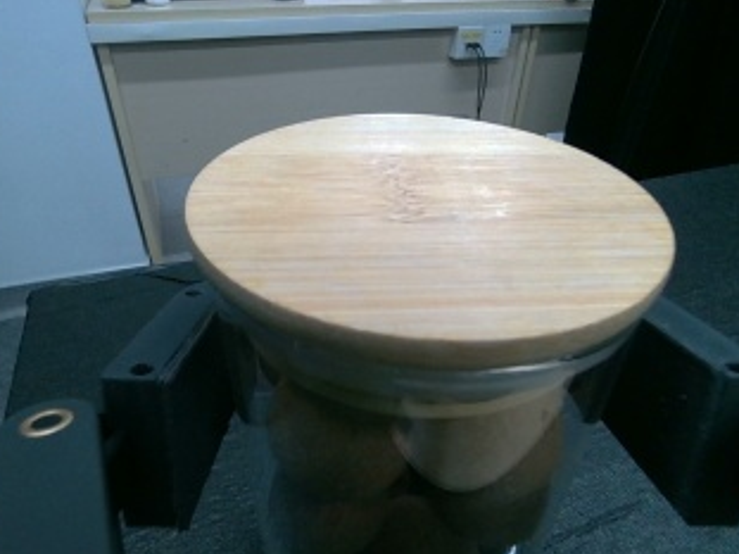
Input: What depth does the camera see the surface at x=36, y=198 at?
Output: 132.2 cm
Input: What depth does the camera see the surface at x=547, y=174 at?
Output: 8.6 cm
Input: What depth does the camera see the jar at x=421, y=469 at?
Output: 6.8 cm
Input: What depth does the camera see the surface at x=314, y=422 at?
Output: 6.7 cm
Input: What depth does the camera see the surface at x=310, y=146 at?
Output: 9.2 cm
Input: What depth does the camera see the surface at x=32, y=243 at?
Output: 137.5 cm
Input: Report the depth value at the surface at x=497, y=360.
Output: 5.6 cm
